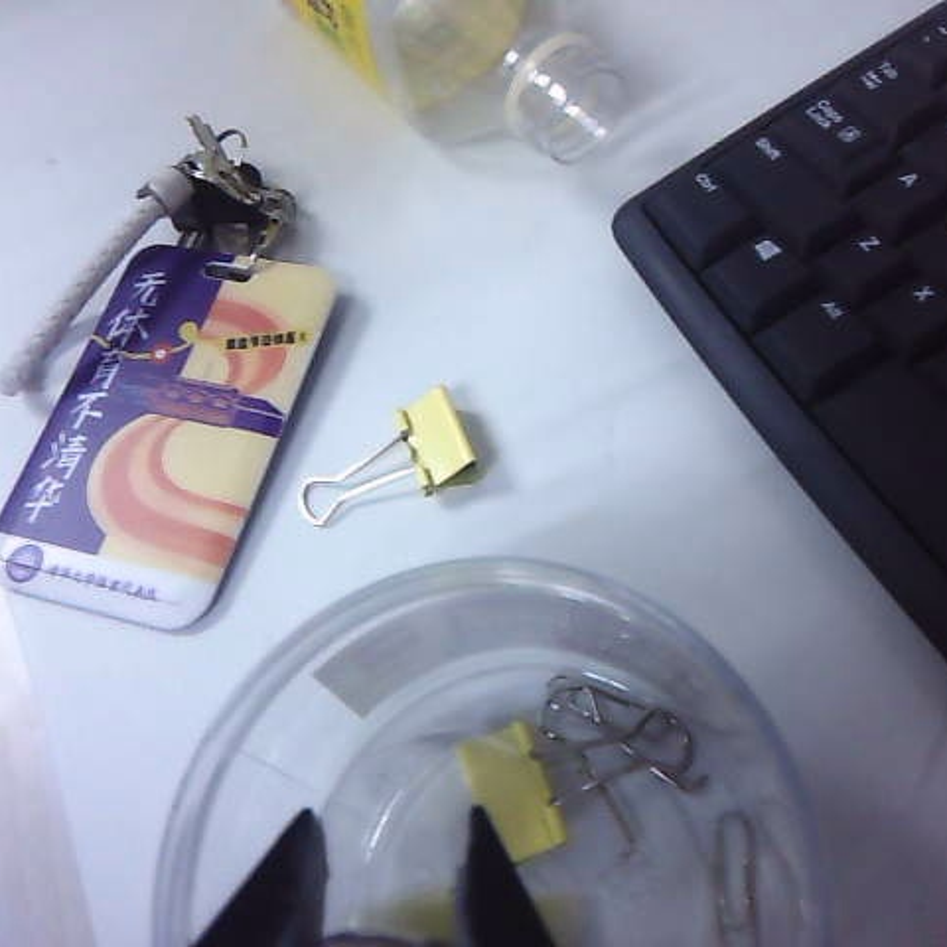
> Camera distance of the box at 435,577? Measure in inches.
around 8.8 inches
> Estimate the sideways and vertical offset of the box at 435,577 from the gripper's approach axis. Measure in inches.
left 0.2 inches, then down 2.3 inches
